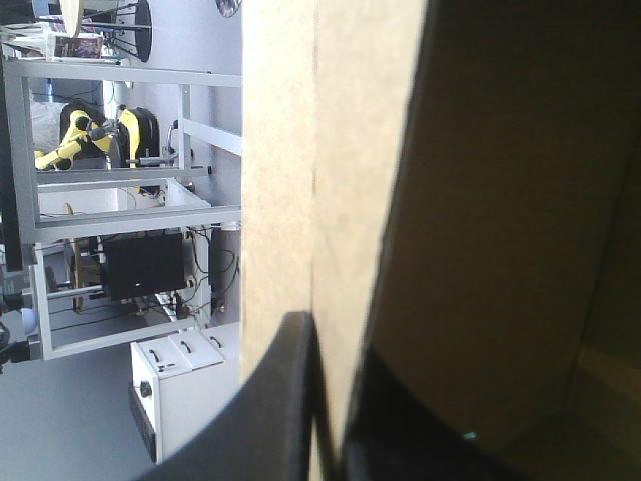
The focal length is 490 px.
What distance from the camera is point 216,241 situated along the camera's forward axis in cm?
270.8

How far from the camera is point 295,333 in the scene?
0.335ft

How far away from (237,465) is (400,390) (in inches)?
1.20

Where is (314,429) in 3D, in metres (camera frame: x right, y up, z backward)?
(0.000, -0.040, -0.094)

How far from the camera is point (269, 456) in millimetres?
64

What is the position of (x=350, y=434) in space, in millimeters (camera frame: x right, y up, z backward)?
(5, -30, -69)

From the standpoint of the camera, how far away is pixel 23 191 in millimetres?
1272

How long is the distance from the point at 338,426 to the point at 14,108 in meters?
1.409

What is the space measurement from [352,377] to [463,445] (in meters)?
0.020

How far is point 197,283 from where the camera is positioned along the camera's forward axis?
2648mm

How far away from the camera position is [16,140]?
1.241m

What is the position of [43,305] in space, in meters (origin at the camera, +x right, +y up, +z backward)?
(-1.067, -0.350, -1.956)

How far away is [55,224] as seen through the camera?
139.9cm

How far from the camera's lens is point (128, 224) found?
1539 mm

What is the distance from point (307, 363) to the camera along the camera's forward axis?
0.092 meters
